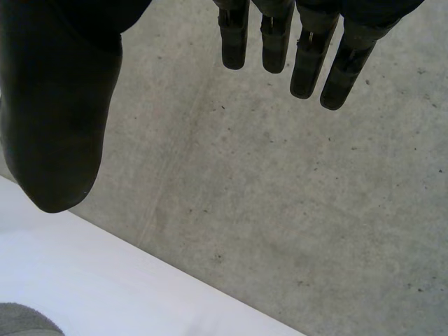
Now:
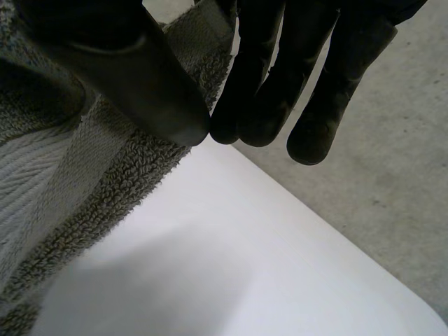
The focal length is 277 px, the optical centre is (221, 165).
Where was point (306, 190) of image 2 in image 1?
[237, 286]
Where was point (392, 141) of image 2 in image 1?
[297, 224]
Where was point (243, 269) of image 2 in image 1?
out of view
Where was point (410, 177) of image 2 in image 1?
[321, 253]
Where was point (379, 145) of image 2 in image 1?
[287, 230]
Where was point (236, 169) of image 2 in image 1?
[161, 294]
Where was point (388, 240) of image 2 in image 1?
[320, 316]
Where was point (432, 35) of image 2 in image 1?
[301, 132]
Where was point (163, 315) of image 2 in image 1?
out of view
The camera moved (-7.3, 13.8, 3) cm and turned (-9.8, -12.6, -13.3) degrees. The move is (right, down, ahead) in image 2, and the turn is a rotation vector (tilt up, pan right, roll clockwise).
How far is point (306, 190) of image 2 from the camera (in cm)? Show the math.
Same point in image 1: (237, 286)
Lens distortion: small
Corrected for the turn = (237, 286) rotated by (9.8, 12.6, 13.3) degrees = (274, 243)
Shift in y = 243 - 190 = 53 px
Pixels from centre = 243 - 165 = 78 px
Depth = (focal length * move down - pixels from centre * move ahead) / shift = (277 * 13.8 - 78 * 3) / 53 = (3822.6 - 234) / 53 = 3588.6 / 53 = 67.7 cm
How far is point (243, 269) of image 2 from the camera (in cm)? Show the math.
Same point in image 1: out of view, so can't triangulate
Estimated depth ~ 30.8 cm
